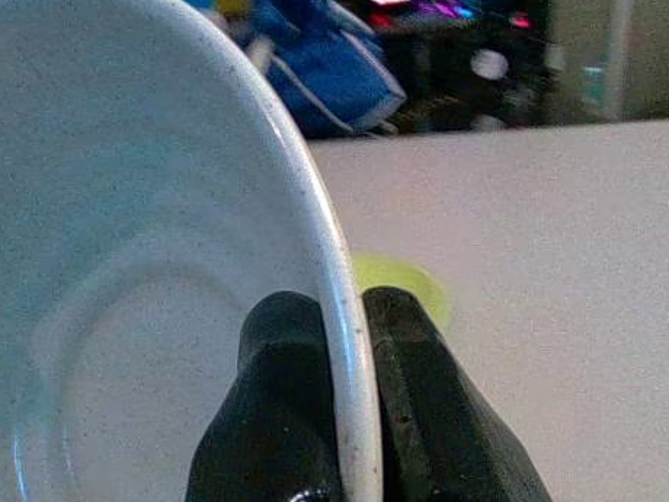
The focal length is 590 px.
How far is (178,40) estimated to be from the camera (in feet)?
0.273

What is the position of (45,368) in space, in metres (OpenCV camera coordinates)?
(-0.072, 0.029, 0.140)

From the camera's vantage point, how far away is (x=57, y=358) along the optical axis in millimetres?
140

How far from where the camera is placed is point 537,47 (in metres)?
1.116

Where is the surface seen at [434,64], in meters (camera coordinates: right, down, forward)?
(0.185, -0.351, 1.148)

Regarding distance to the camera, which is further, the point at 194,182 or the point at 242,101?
the point at 194,182

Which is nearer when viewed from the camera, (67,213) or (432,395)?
(432,395)

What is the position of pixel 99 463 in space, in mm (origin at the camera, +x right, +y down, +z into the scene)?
(-55, 50, 133)

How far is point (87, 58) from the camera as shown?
0.344 feet

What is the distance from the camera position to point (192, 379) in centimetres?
12.4

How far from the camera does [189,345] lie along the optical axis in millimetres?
126

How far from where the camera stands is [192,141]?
0.368 ft

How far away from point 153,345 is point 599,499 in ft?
0.565

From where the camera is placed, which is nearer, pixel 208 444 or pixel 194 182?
pixel 208 444

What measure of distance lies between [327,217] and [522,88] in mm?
1130

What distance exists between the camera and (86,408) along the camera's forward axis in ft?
0.447

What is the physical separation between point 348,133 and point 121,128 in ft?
2.873

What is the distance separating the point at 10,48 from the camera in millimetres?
105

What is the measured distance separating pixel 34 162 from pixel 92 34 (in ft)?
0.140

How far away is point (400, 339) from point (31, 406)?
111mm
